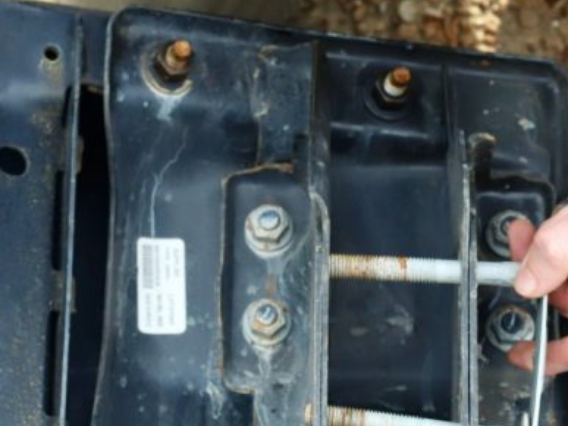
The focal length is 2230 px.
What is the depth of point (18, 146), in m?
1.09
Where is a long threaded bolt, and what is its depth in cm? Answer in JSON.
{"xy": [451, 268], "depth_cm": 101.2}
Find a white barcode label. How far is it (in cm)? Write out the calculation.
Location: (160, 285)
Edges: (160, 240), (162, 332)
Span in the image = sqrt((162 - 160)^2 + (332 - 240)^2) = 92 px
True span ≈ 4.4 cm
Distance = focal length * true span / span in the image = 2230 * 4.4 / 92 = 106.7 cm
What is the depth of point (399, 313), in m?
1.08
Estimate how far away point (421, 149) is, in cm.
109.6
